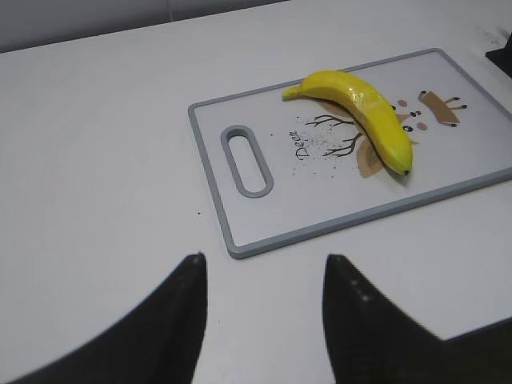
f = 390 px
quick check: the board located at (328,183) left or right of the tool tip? right
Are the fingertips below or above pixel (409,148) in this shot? below
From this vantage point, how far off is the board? approximately 0.415 meters
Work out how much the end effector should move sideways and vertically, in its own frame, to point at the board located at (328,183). 0.070 meters to the right, 0.076 meters down
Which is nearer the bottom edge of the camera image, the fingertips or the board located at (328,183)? the fingertips
